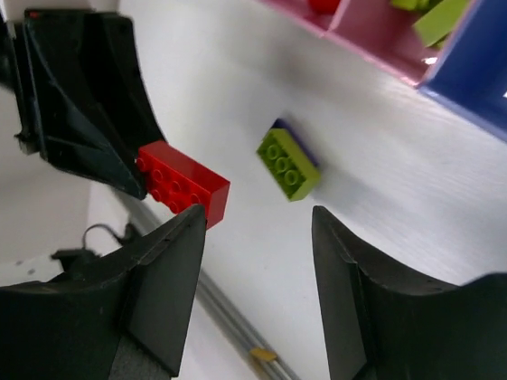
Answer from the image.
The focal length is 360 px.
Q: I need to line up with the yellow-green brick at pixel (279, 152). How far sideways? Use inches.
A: 0.5 inches right.
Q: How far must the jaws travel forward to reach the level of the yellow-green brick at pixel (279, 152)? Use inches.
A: 5.6 inches.
